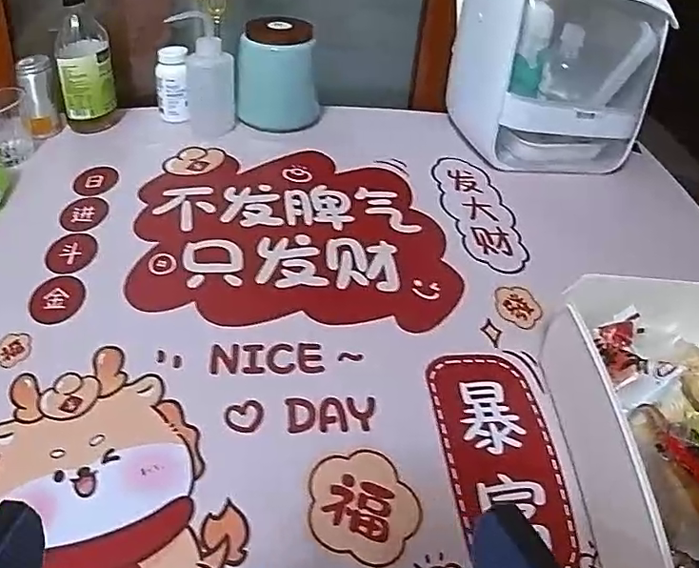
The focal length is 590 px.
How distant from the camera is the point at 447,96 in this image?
79.7 centimetres

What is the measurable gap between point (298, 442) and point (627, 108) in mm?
633

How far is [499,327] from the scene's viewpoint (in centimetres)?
53.7

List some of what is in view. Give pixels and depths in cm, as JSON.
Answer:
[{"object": "snacks", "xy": [684, 411], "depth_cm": 44.7}]

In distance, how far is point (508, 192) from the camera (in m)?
0.717

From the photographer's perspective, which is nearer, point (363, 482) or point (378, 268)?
point (363, 482)

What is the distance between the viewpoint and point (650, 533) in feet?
1.015

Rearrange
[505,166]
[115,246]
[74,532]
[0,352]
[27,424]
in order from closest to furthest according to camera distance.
[74,532] < [27,424] < [0,352] < [115,246] < [505,166]

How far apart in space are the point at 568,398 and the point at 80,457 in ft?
1.250

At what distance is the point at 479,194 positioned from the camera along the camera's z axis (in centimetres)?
70.3

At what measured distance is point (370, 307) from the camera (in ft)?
1.755

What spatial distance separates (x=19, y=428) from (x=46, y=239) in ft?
0.788

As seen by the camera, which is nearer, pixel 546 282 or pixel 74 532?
pixel 74 532

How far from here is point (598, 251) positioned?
2.145 feet

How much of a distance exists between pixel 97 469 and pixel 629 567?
14.99 inches

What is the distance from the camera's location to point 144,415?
0.418 meters

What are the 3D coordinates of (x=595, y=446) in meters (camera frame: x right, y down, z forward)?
(0.186, 0.113, 0.395)

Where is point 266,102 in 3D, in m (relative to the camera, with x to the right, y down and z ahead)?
(-0.101, -0.237, 0.731)
